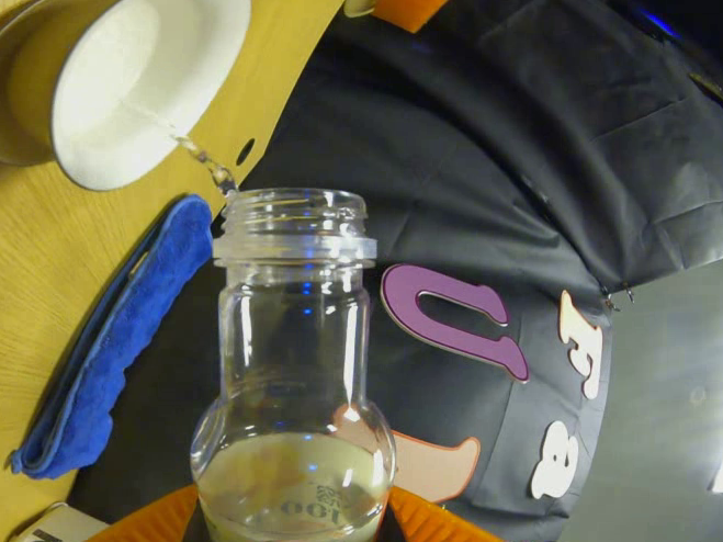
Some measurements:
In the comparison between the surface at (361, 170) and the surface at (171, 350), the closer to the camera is the surface at (171, 350).
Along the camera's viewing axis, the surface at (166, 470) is 0.356 m out.
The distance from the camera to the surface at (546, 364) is 0.822 m.
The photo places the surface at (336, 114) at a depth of 0.763 m.
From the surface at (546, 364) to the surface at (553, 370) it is 0.039 m.
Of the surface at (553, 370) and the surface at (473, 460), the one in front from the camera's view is the surface at (473, 460).
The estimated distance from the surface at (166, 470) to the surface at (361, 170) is 0.751 m.
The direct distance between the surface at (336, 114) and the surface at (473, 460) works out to 0.898 m.
